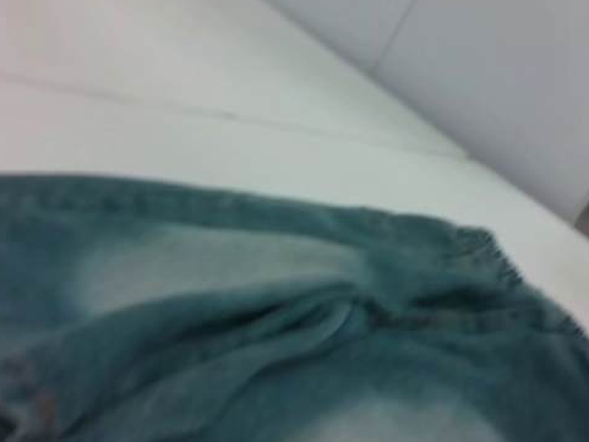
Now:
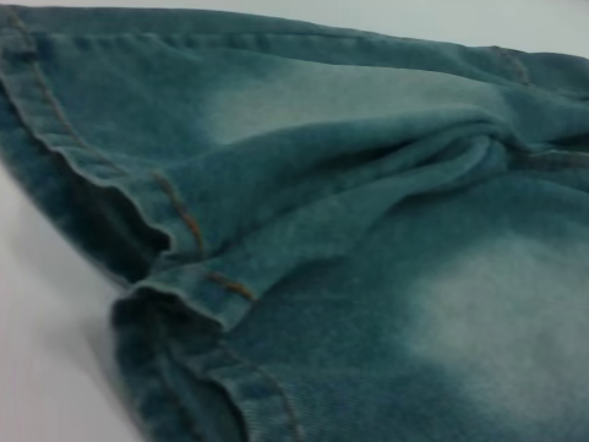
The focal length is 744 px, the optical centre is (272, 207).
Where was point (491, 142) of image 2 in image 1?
[352, 307]
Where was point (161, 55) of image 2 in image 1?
[35, 220]
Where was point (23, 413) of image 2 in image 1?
out of view
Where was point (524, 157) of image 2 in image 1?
[386, 318]
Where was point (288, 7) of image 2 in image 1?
[170, 168]
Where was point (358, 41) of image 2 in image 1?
[234, 202]
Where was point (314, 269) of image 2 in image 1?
out of view
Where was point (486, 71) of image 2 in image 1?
[356, 231]
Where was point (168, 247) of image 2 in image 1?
[14, 432]
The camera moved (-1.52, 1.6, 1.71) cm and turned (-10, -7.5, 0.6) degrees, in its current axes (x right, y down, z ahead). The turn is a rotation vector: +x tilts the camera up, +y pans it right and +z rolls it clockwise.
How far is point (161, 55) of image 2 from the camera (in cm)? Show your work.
Match in image 1: (35, 220)
Lens distortion: small
Without the rotation = (35, 220) rotated by (10, 7.5, -0.6) degrees = (136, 93)
Parallax in y = 93 - 55 = 38 px
Pixels from centre = 93 - 207 = -114 px
Depth = (focal length · move down - pixels from centre · move ahead) / parallax = (744 · 1.6 - (-114) · 1.71) / 38 = (1190.4 - (-194.94)) / 38 = 1385.34 / 38 = 36.5 cm
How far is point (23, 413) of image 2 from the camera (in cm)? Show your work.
Match in image 1: out of view, so can't triangulate
Depth by eye ≈ 20.3 cm
